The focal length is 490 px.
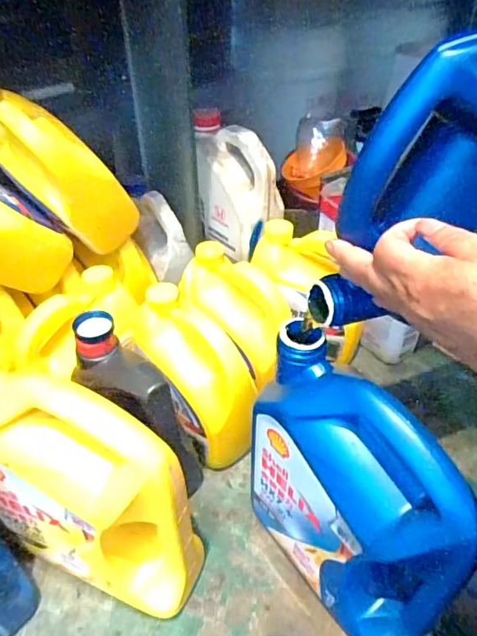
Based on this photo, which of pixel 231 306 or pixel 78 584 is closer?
pixel 78 584

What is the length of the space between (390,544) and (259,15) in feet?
3.092

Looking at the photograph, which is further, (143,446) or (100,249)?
(100,249)

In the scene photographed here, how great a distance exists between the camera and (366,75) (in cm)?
124.2

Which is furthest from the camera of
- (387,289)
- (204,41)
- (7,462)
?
(204,41)

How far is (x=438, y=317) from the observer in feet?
1.004

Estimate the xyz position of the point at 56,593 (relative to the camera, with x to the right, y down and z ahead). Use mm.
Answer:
(-210, 316, 556)

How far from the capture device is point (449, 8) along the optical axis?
4.022 feet

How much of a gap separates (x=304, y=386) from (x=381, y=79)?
1091mm

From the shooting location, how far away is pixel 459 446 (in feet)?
2.318

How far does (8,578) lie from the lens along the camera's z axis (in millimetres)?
509

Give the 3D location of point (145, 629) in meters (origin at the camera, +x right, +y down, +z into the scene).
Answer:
(-0.101, 0.340, 0.531)

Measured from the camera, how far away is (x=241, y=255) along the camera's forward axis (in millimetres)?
886

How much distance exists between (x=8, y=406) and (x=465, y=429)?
0.623 m

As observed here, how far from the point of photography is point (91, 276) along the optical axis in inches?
24.79

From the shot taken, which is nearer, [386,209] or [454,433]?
[386,209]

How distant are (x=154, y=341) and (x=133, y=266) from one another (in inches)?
7.42

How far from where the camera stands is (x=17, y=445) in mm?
423

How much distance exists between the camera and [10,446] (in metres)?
0.424

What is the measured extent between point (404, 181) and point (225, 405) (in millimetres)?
345

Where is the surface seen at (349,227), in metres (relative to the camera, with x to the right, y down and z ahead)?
(0.085, -0.069, 0.381)

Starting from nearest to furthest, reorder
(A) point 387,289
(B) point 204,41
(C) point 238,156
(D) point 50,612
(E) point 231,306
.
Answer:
1. (A) point 387,289
2. (D) point 50,612
3. (E) point 231,306
4. (C) point 238,156
5. (B) point 204,41

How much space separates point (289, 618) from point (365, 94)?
119.2 centimetres
